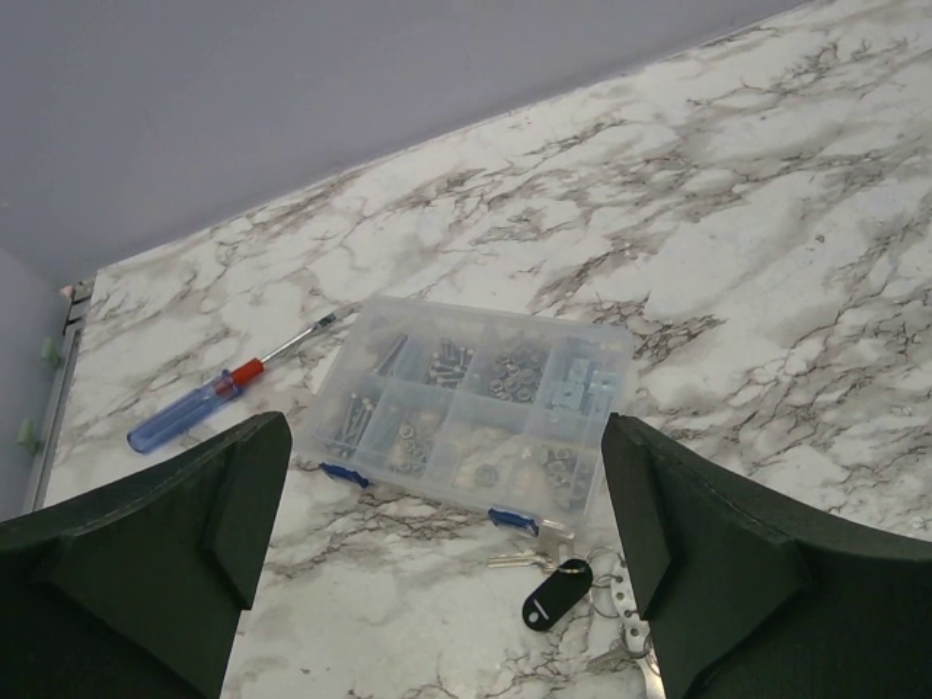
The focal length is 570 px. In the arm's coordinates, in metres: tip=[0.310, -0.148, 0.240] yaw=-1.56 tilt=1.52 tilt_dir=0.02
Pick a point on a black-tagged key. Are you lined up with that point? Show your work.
Black-tagged key: at (568, 583)
Where the gripper would land, going straight down: (547, 616)
Gap right in the image ≈ 0.013 m
Gap up in the image ≈ 0.017 m
Image right, in the arm's axes = (cos(yaw), sin(yaw)) = (cos(-1.56), sin(-1.56)) = (0.011, -1.000)
Image up, in the arm's axes = (-sin(yaw), cos(yaw)) = (1.000, 0.011)
Move = gap right × image right + gap up × image up = 0.013 × (0.011, -1.000) + 0.017 × (1.000, 0.011) = (0.017, -0.013) m
Goal = tip + move = (0.310, -0.148) + (0.017, -0.013) = (0.327, -0.161) m
Length of the move = √(0.017² + (-0.013)²) = 0.021 m
Lined up (within 0.02 m)? 0.021 ≥ 0.02, so no
